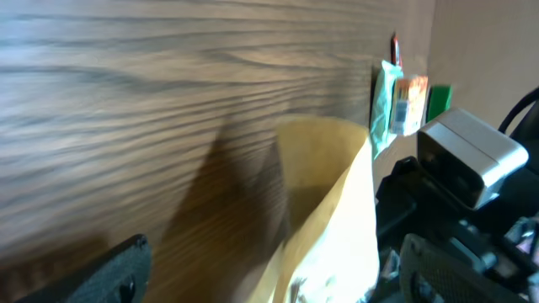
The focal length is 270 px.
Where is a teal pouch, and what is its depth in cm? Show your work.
Position in the image: (382, 137)
Opposite edges: (380, 151), (390, 63)
Apparent size = √((390 − 380)² + (151 − 63)²) = 89 px
Actual size ≈ 11.9 cm
Depth = focal length × actual size ÷ apparent size = 270 × 11.9 ÷ 89 = 36.1 cm
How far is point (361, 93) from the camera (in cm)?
32.4
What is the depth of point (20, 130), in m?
0.078
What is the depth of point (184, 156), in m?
0.126
